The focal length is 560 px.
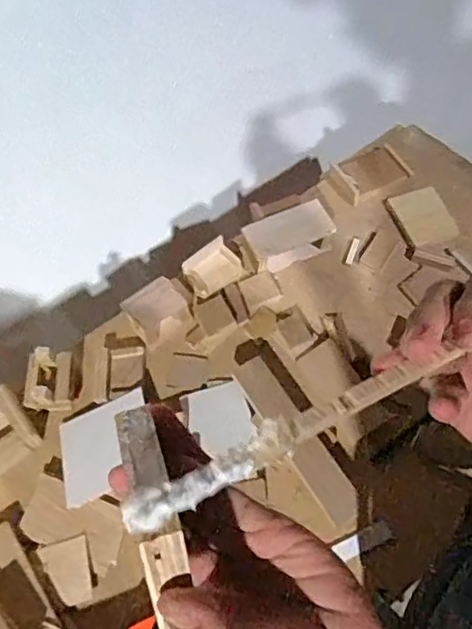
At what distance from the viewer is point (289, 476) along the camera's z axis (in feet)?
2.478

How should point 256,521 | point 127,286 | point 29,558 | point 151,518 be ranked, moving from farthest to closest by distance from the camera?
point 127,286 > point 29,558 > point 256,521 > point 151,518

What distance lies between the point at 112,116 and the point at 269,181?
0.382 metres

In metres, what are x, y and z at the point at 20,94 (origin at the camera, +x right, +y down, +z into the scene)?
(-0.416, -0.425, 1.040)

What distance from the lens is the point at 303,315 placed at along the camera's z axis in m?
0.853

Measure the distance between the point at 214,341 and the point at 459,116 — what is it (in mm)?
1408

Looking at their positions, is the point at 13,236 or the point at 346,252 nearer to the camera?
the point at 346,252

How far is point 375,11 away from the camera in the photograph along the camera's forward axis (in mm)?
1487

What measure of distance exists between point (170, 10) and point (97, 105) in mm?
253

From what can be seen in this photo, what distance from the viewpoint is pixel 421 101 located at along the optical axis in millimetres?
1723

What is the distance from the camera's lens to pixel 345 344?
80.5 cm

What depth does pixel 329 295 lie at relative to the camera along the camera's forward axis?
87.1cm

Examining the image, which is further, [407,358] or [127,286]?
[127,286]

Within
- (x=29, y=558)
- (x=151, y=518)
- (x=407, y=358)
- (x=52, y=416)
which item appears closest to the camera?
(x=151, y=518)

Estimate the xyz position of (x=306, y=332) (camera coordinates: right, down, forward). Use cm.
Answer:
(10.3, 2.4, 84.0)

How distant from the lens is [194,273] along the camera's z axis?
2.847 ft

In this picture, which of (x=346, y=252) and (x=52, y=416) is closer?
(x=52, y=416)

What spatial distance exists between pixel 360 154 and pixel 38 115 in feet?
2.068

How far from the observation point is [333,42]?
1.422 meters

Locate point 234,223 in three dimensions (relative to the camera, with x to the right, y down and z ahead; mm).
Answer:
(-4, -213, 1303)

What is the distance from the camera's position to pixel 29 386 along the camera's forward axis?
0.768 meters

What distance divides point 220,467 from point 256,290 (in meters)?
0.657

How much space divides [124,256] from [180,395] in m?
0.508
